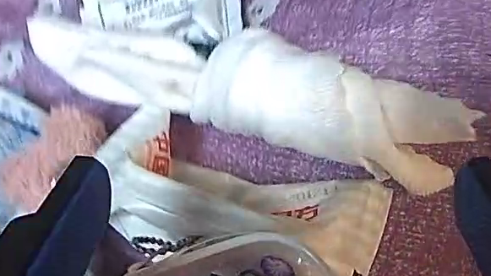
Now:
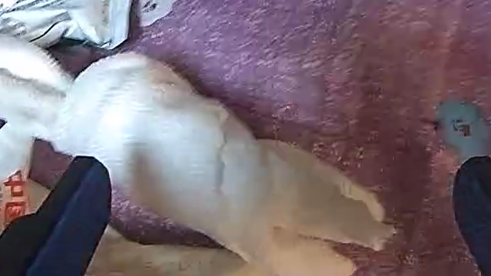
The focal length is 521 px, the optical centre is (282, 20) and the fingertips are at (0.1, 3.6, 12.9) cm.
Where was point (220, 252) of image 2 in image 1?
[341, 180]
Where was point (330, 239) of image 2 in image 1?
[435, 150]
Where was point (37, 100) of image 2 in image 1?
[178, 75]
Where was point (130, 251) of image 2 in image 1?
[260, 190]
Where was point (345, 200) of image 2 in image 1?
[440, 117]
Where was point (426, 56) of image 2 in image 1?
[483, 15]
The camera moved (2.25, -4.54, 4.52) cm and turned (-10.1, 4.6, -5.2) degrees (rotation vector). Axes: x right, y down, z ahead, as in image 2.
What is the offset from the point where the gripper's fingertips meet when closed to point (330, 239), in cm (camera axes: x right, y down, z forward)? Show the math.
Same point in image 1: (435, 150)
Lens distortion: large, but it has little effect on this depth
Corrected for the turn = (435, 150) rotated by (10.1, -4.6, 5.2) degrees = (379, 65)
Disparity in y = 65 - 239 = -174 px
Pixels from centre = 65 - 20 = 45 px
Depth = (focal length · move down - pixels from centre · move ahead) / disparity = (521 · (-4.54) - 45 · 4.52) / (-174) = (-2365.34 - 203.4) / (-174) = -2568.74 / (-174) = 14.8 cm
Right of the camera ≈ 1.4 cm
Down from the camera ≈ 6.7 cm
Offset = (right, down, depth) - fingertips = (1.4, 6.7, 14.8) - (0.1, 3.6, 12.9) = (1.3, 3.1, 1.9) cm
Would the fingertips close on that exact spot? no
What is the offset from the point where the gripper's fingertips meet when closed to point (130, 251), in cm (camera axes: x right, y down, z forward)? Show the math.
Same point in image 1: (260, 190)
Lens distortion: too large to triangulate
Estimated depth ≈ 15.0 cm
Right of the camera ≈ -4.9 cm
Down from the camera ≈ 7.4 cm
Offset = (right, down, depth) - fingertips = (-4.9, 7.4, 15.0) - (0.1, 3.6, 12.9) = (-5.0, 3.8, 2.1) cm
Would the fingertips close on that exact spot? no
